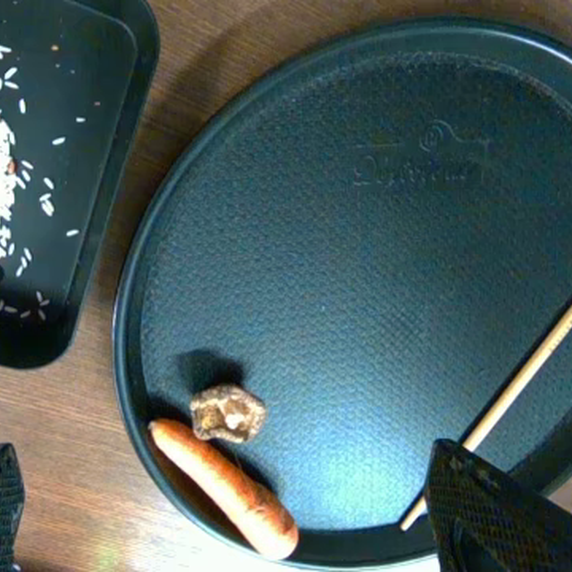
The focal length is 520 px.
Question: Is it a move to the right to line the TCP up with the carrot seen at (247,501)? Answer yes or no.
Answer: Yes.

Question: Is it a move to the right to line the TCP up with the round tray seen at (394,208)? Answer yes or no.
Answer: Yes.

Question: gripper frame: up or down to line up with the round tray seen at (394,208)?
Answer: Move the gripper down.

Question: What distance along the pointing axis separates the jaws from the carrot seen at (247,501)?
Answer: Close to 16.3 cm.

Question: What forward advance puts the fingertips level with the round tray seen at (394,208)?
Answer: Around 22.5 cm to go.

